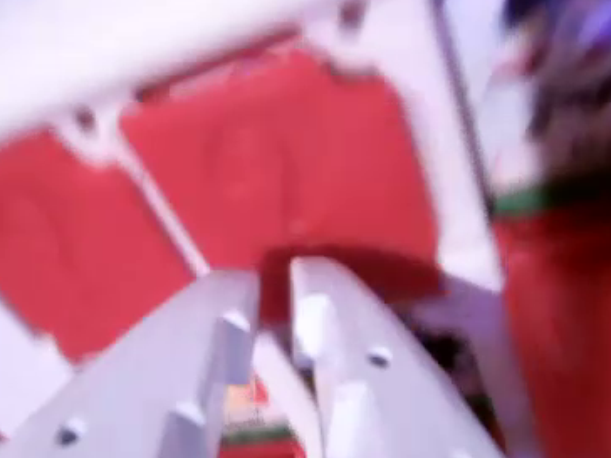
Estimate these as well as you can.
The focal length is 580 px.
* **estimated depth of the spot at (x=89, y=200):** 0.067 m.
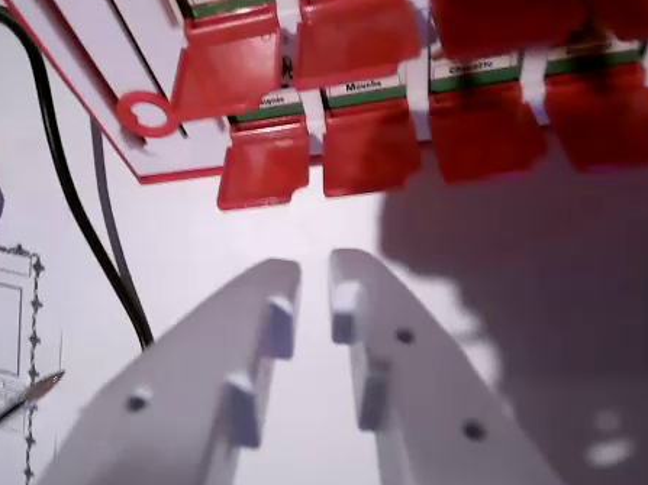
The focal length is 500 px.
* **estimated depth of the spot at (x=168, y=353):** 0.075 m.
